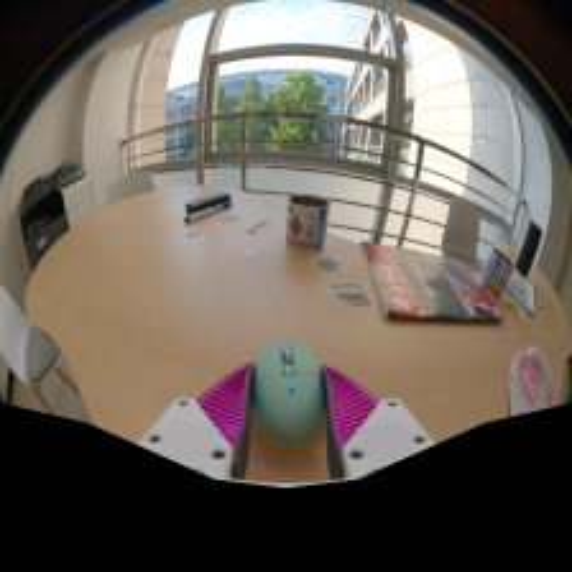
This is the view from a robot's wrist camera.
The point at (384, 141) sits 4 ft from the camera.
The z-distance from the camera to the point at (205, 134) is 5 ft.
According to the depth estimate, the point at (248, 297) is 1 ft from the camera.
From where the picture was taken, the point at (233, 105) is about 4 ft away.
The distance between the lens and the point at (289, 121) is 4 ft.
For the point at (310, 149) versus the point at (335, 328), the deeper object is the point at (310, 149).
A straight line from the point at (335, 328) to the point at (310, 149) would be 5 ft long.
